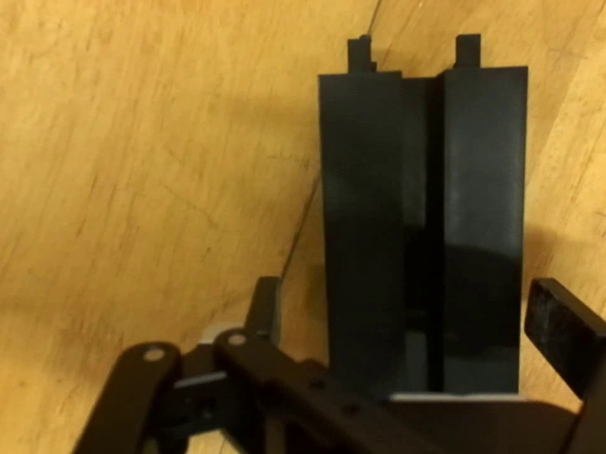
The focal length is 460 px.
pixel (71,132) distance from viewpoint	17.3 cm
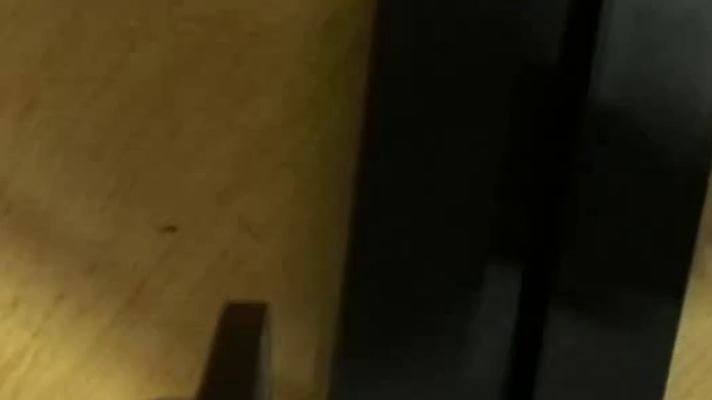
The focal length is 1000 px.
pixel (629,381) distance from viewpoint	19.8 cm
